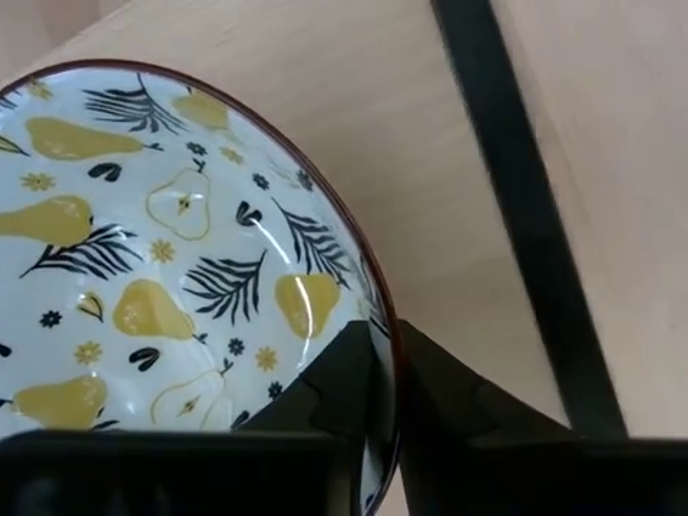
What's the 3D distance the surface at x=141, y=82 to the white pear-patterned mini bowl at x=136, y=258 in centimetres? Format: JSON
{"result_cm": 5.1}
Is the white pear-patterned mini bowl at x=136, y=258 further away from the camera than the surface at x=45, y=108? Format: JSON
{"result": true}
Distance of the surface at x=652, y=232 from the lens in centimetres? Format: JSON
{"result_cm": 25.4}
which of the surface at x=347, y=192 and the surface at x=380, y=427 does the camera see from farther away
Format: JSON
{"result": "surface at x=347, y=192"}
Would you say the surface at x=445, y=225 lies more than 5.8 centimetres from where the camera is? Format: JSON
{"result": true}
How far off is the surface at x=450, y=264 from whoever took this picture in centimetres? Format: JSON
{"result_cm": 14.1}
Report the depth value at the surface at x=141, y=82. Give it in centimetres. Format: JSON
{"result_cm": 9.6}
